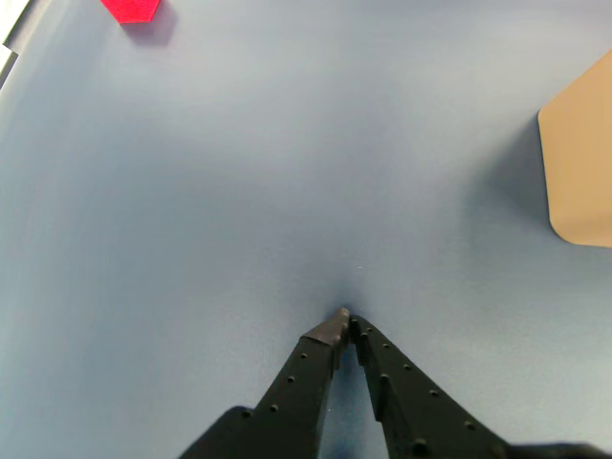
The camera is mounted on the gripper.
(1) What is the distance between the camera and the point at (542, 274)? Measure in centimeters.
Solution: 12.4 centimetres
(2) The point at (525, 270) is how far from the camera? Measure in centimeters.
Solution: 12.6 centimetres
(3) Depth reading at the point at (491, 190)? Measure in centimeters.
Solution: 13.5 centimetres
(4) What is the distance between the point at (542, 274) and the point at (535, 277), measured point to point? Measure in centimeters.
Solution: 0.4 centimetres
